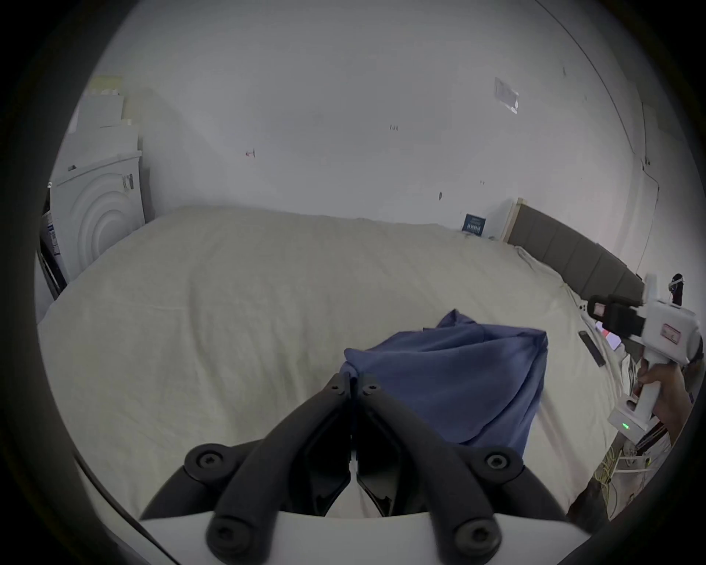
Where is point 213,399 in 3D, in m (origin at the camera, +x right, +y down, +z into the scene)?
(-0.172, 0.142, 0.193)

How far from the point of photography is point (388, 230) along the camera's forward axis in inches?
32.57

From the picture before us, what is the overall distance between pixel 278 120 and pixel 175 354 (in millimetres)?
943

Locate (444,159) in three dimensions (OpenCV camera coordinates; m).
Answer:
(0.473, -0.647, 0.896)

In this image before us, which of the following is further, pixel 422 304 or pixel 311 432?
pixel 422 304

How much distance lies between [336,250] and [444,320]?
340 mm

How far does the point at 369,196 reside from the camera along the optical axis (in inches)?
37.87

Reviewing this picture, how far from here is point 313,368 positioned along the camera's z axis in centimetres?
26.7

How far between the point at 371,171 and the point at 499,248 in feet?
2.543

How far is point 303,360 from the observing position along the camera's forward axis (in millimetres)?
274

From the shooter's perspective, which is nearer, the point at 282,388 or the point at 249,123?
the point at 282,388

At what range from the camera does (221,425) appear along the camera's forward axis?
172 mm

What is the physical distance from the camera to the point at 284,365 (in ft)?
0.856

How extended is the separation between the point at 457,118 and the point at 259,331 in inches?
48.81

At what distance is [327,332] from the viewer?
1.062 feet

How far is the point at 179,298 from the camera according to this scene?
0.307 m

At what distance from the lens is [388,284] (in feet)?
1.558

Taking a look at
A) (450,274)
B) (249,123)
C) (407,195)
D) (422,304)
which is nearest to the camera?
(422,304)

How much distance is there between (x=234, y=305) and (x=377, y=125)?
0.931 m

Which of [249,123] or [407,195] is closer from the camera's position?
[249,123]

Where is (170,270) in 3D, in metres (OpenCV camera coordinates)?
(-0.429, -0.030, 0.365)

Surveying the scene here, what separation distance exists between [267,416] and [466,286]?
1.832ft

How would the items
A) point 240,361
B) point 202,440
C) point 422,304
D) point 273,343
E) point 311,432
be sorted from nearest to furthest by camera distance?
1. point 311,432
2. point 202,440
3. point 240,361
4. point 273,343
5. point 422,304
